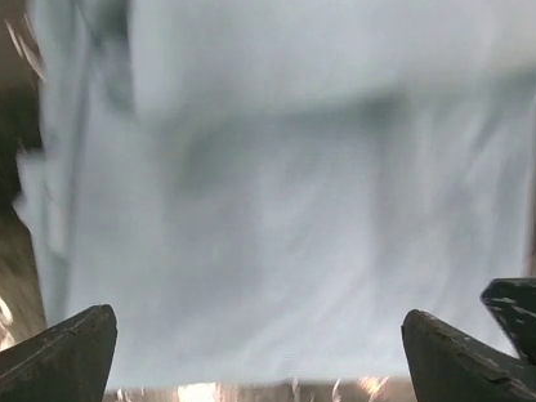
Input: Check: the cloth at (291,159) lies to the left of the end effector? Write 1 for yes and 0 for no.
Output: 0
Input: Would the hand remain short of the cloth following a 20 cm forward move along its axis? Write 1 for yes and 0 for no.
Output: 0
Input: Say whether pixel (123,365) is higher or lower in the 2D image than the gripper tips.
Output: lower
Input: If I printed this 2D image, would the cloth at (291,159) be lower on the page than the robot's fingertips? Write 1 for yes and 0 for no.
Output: 0
